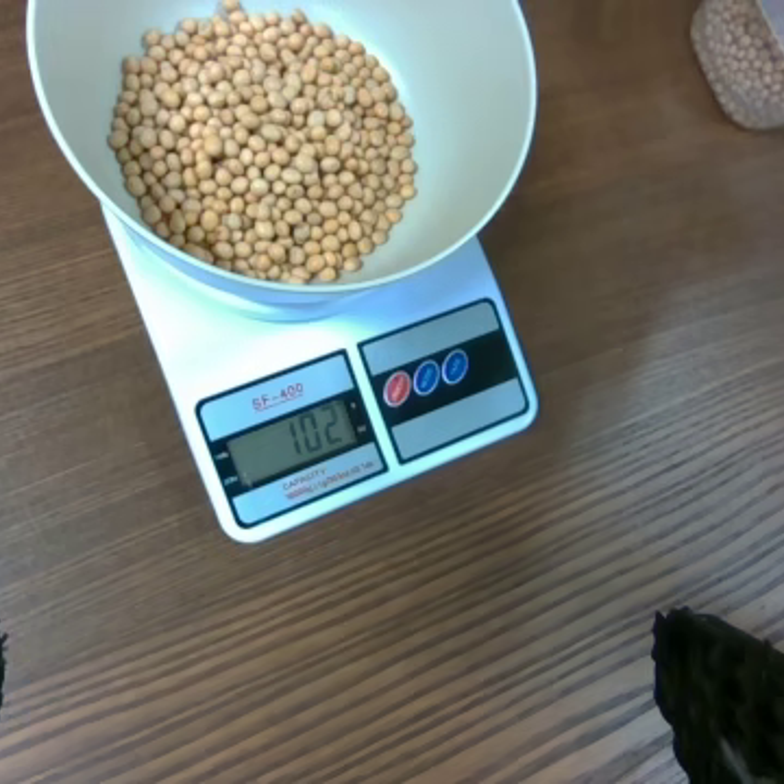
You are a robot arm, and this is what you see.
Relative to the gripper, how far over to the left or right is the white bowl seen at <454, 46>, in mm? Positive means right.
42

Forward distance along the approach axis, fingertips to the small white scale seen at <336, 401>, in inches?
7.7

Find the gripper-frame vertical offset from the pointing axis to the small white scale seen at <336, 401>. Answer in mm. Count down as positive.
63

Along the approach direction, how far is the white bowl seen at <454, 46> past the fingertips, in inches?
9.4

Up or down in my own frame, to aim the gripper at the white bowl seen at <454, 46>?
up

